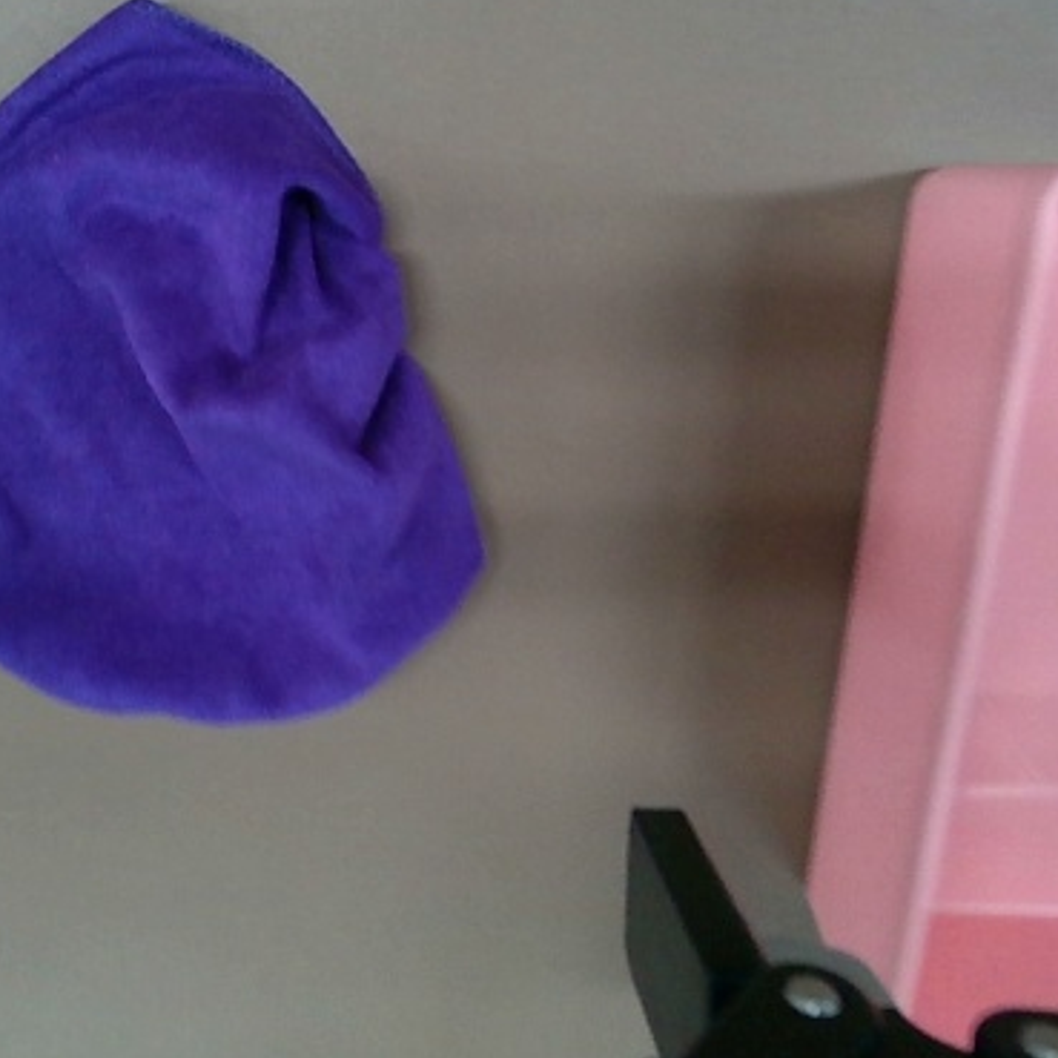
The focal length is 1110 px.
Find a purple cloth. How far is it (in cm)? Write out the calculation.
Location: (210, 514)
Edge pixels: (199, 718), (204, 29)
Size in pixels = √((204 − 199)² + (718 − 29)²) = 689 px
True size ≈ 24.9 cm
Depth = focal length × true size / size in pixels = 1110 × 24.9 / 689 = 40.1 cm
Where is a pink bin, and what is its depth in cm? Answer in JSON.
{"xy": [1056, 815], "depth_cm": 44.2}
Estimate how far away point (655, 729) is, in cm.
43.9
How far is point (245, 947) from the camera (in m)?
0.473
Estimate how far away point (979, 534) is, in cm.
30.9
